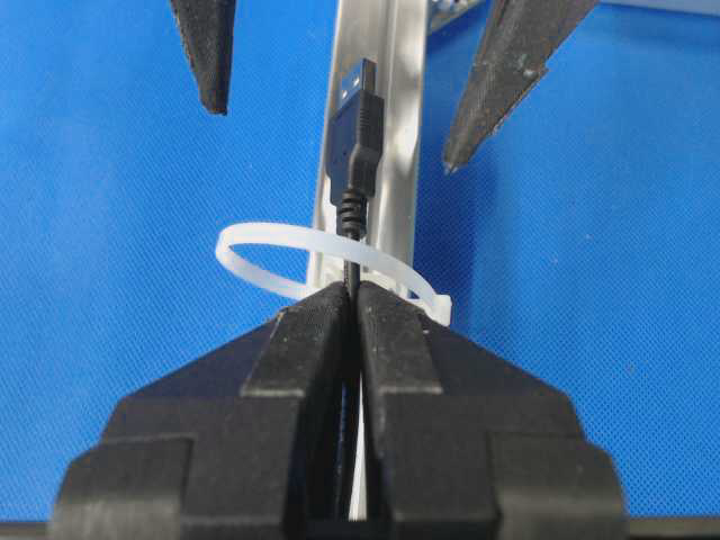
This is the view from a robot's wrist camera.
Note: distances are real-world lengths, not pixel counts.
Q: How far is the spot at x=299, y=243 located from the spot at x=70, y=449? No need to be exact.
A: approx. 4 in
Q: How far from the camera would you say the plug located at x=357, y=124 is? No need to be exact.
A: approx. 7 in
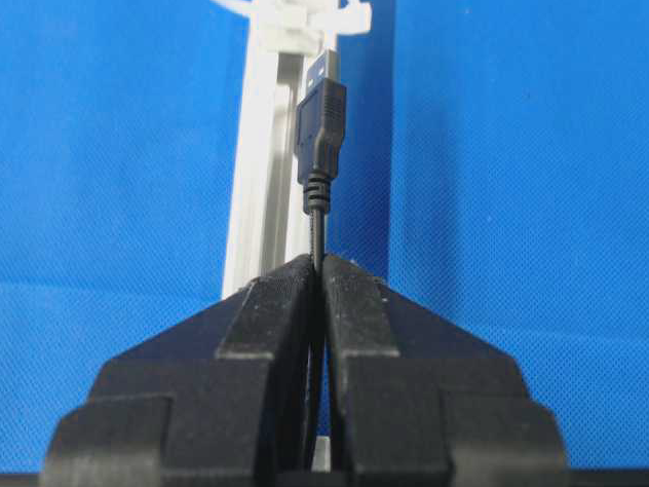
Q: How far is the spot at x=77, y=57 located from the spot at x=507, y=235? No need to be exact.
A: approx. 7 in
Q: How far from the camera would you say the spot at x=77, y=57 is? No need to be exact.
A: approx. 10 in
